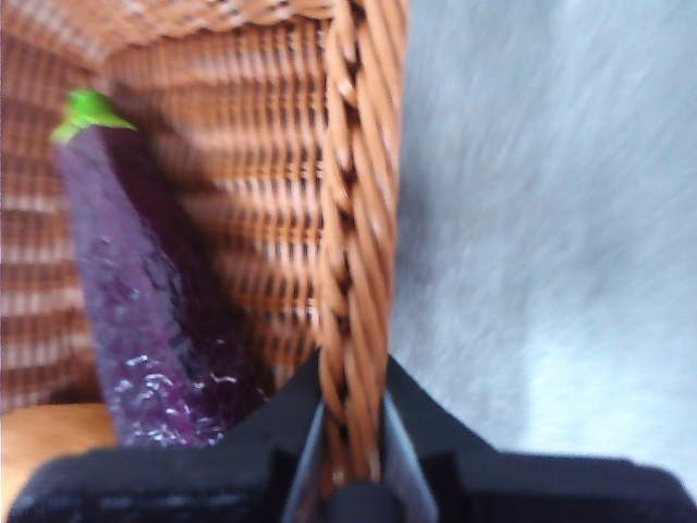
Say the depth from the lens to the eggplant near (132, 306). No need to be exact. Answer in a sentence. The distance between the lens and the eggplant near (132, 306) is 16 centimeters.
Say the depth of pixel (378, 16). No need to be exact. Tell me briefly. The distance between the lens and pixel (378, 16) is 10 centimeters.
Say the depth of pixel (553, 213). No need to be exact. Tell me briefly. The distance between the lens and pixel (553, 213) is 15 centimeters.
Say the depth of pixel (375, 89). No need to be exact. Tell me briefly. The distance between the lens and pixel (375, 89) is 10 centimeters.
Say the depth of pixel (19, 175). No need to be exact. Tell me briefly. The distance between the lens and pixel (19, 175) is 21 centimeters.
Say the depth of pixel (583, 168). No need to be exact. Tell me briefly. The distance between the lens and pixel (583, 168) is 15 centimeters.
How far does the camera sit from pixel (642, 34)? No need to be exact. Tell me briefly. From the lens, pixel (642, 34) is about 14 centimeters away.
